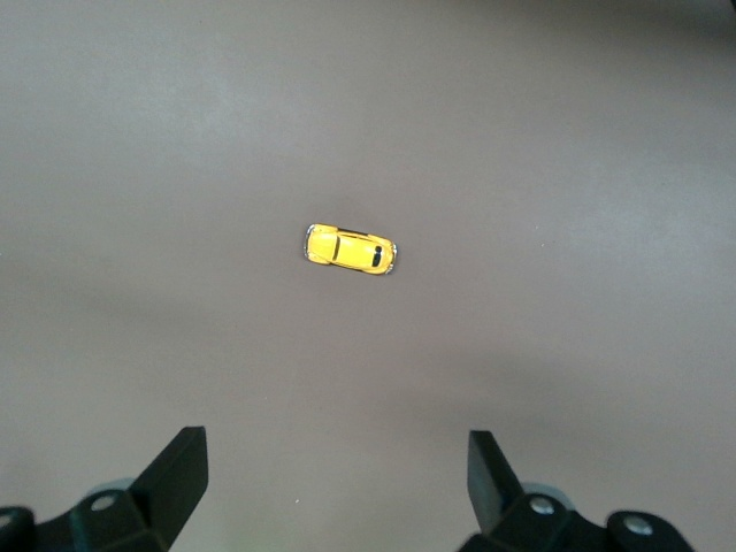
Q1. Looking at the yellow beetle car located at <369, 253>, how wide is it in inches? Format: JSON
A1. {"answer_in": 1.8}

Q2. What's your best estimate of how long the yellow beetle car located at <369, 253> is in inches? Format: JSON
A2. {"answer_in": 4.4}

